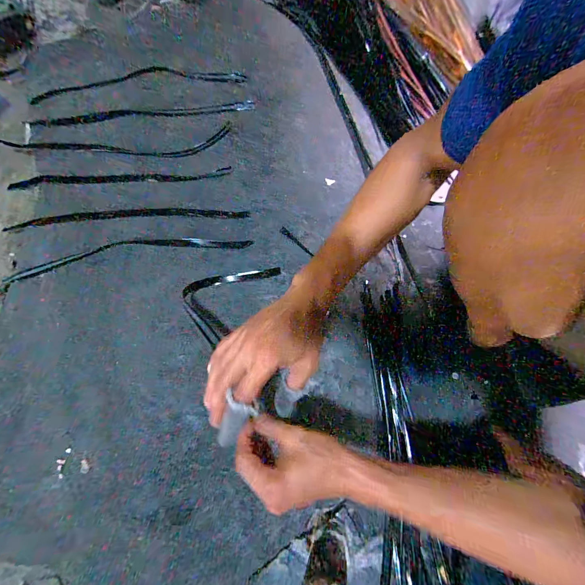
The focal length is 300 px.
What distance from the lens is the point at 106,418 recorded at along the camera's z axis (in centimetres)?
54.4

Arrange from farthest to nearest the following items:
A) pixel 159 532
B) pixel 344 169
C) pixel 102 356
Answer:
pixel 344 169 > pixel 102 356 > pixel 159 532

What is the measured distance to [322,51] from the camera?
607 millimetres

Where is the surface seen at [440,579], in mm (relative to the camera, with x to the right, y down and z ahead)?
(221, 425, 463)

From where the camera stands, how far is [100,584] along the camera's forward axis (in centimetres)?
48.1

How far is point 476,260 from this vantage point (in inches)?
16.38

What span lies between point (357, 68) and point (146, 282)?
640 mm

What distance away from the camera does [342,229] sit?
610 millimetres

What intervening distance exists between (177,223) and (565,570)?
684 millimetres

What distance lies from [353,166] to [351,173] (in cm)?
2.0

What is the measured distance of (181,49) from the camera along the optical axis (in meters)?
0.571

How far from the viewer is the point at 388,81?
2.096 feet

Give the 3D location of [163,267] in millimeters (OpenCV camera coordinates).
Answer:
(-255, -52, 599)

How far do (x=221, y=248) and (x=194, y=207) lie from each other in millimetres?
108

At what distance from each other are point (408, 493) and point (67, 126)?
2.890 feet

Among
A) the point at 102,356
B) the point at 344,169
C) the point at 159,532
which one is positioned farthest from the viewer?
the point at 344,169

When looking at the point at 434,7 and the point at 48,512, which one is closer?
the point at 48,512

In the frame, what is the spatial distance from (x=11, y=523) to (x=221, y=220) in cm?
61.2

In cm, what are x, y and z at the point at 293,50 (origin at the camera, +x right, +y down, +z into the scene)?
(0.2, -51.1, 60.4)

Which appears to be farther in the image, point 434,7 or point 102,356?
point 434,7

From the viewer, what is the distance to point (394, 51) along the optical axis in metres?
0.622

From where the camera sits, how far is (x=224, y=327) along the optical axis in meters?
0.566
